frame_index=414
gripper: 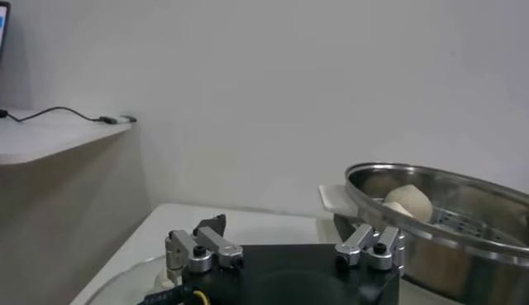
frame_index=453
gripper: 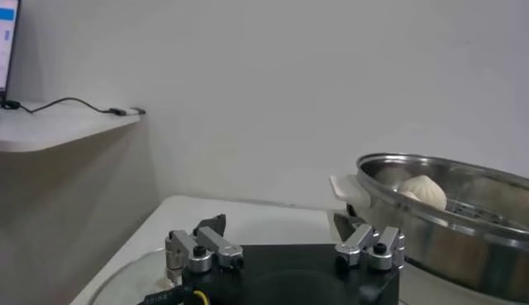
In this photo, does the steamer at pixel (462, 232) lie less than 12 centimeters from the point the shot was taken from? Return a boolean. false
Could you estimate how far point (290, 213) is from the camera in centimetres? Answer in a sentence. It's roughly 72.0 centimeters from the lens.
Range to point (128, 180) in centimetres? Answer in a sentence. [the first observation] It's 77.6 centimeters away.
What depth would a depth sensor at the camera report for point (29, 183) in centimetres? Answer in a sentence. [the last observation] Point (29, 183) sits about 81.5 centimeters away.
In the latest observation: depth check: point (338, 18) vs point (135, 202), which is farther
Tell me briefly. Probably point (135, 202).
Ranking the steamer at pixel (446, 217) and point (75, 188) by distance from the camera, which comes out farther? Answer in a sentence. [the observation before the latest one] That's point (75, 188).
